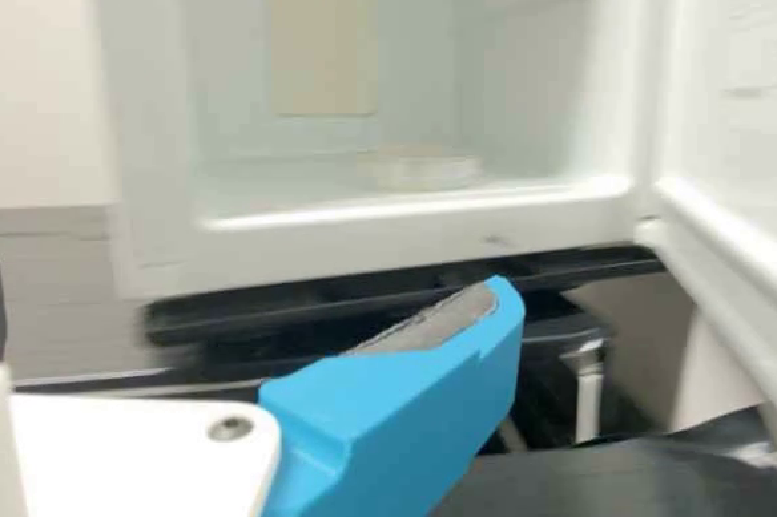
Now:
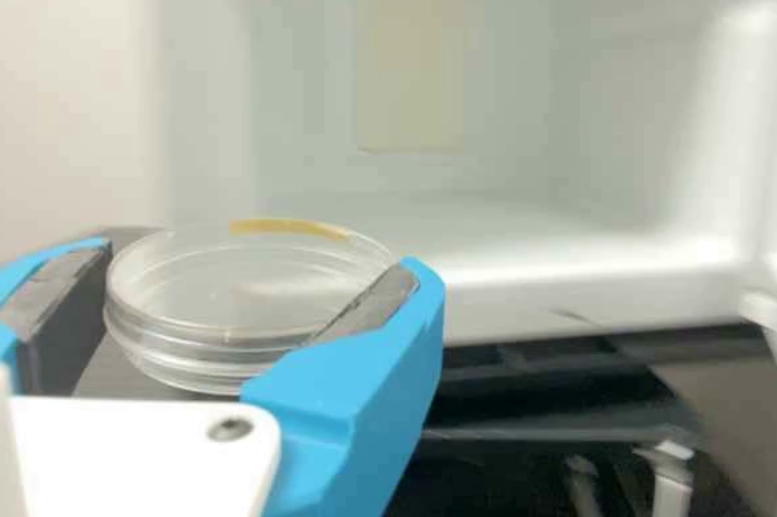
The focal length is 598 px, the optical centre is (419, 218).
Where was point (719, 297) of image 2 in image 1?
[616, 220]
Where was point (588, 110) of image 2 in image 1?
[486, 82]
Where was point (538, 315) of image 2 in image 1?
[471, 246]
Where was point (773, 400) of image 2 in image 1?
[663, 307]
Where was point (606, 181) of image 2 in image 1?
[507, 143]
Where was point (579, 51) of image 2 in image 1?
[474, 28]
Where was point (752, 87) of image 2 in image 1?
[630, 43]
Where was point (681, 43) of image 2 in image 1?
[567, 12]
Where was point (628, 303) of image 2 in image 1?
[545, 231]
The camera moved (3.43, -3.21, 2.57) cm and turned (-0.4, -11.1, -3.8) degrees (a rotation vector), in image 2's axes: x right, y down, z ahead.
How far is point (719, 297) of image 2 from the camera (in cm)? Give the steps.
Same point in image 1: (616, 220)
Lens distortion: small
With the camera's turn undone = (616, 220) rotated by (0.4, 11.1, 3.8) degrees = (754, 234)
Parallax in y = 234 - 297 = -63 px
Pixels from centre = 234 - 218 = 16 px
Depth = (focal length * move down - pixels from centre * move ahead) / parallax = (598 * (-3.21) - 16 * 2.57) / (-63) = (-1919.58 - 41.12) / (-63) = -1960.7 / (-63) = 31.1 cm
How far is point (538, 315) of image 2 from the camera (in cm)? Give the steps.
Same point in image 1: (471, 246)
Lens distortion: small
With the camera's turn undone = (471, 246) rotated by (0.4, 11.1, 3.8) degrees = (589, 250)
Parallax in y = 250 - 315 = -65 px
Pixels from centre = 250 - 218 = 32 px
Depth = (focal length * move down - pixels from centre * move ahead) / parallax = (598 * (-3.21) - 32 * 2.57) / (-65) = (-1919.58 - 82.24) / (-65) = -2001.82 / (-65) = 30.8 cm
